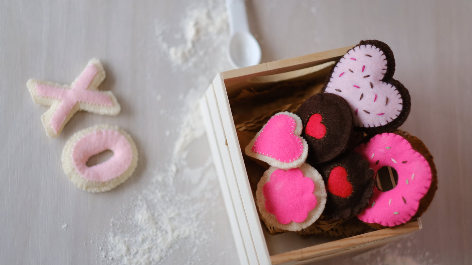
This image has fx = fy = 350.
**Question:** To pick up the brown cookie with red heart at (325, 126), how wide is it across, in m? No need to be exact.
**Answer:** The real-world width of the brown cookie with red heart at (325, 126) is close to 0.06 meters.

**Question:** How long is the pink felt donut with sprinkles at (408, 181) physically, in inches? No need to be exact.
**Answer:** At its longest, the pink felt donut with sprinkles at (408, 181) measures roughly 3 inches.

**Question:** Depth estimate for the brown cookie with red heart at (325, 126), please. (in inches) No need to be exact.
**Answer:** Looking through the camera, the brown cookie with red heart at (325, 126) is about 12 inches away.

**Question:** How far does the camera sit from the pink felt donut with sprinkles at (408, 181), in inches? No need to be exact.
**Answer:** From the viewpoint of this photo, the pink felt donut with sprinkles at (408, 181) is 11 inches away.

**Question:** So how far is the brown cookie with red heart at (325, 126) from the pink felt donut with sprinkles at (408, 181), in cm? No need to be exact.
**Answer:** Measured in 3D, the distance from the brown cookie with red heart at (325, 126) to the pink felt donut with sprinkles at (408, 181) is 8 centimeters.

